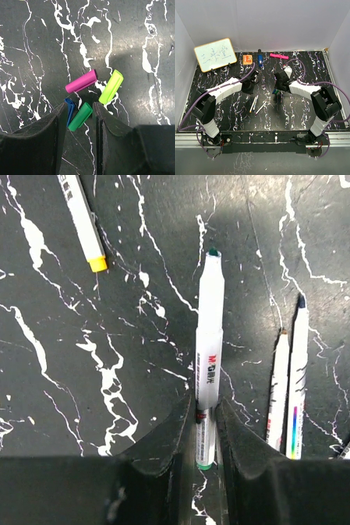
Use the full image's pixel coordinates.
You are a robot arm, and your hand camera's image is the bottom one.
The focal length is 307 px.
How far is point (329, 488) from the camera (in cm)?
3.2
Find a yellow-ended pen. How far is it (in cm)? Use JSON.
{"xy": [82, 222], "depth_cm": 16.6}
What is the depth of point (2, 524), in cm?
3.0
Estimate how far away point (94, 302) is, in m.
0.193
